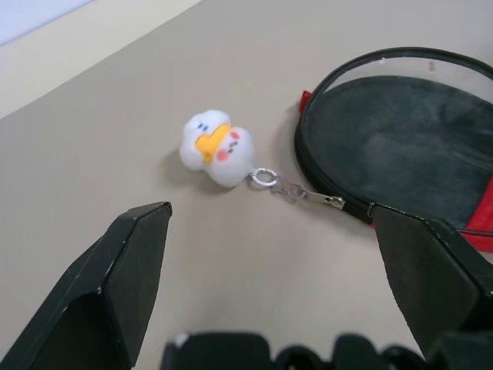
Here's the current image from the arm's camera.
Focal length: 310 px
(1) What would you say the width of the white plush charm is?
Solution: 0.047 meters
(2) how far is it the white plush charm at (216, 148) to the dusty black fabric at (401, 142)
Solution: 0.143 meters
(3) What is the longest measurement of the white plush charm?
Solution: 0.066 meters
